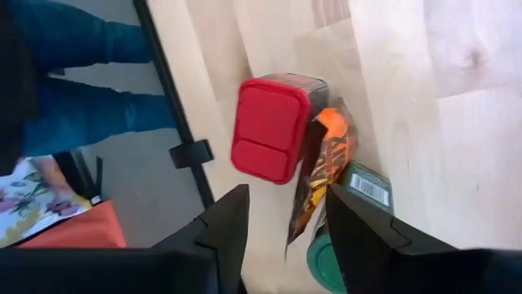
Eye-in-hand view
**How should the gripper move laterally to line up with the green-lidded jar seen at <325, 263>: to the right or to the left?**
right

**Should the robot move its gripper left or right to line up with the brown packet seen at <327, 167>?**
right

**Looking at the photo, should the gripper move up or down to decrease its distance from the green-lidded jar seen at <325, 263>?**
down

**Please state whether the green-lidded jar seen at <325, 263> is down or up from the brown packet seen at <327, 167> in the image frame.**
down

